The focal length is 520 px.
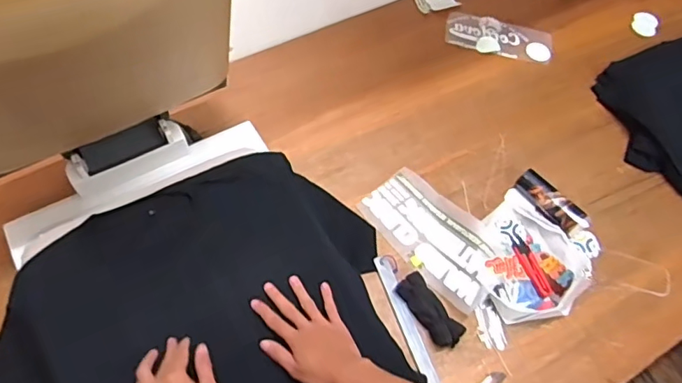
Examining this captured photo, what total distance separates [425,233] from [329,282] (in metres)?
0.247

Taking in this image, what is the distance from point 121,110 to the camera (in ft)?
2.570

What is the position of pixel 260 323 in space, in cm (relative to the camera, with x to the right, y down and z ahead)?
(-11.4, 18.7, 72.9)

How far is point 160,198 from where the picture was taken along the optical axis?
2.587 ft

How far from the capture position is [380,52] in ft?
3.602

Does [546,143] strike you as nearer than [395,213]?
No

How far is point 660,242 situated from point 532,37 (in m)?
0.528

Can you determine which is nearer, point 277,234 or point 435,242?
point 277,234

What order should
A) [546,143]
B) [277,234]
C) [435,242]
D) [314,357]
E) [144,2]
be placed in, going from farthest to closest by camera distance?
[546,143], [435,242], [277,234], [314,357], [144,2]

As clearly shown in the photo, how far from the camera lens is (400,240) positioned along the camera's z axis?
0.921m

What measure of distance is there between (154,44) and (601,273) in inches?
32.91

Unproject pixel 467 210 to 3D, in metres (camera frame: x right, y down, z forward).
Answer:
(0.235, 0.035, 0.965)

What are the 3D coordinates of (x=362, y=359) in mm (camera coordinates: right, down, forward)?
(27, 214, 657)

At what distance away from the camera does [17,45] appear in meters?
0.562

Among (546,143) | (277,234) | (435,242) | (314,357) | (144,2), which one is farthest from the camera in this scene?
(546,143)

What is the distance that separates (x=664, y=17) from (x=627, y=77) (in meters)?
0.422

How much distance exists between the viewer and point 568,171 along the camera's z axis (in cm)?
104.9

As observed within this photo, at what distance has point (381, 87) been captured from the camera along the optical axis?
107.8 cm

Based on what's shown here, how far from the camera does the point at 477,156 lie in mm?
1021

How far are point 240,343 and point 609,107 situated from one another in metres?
0.887

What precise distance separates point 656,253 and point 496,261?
336mm

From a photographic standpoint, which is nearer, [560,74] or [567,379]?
[567,379]

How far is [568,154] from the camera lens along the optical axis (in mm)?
1059
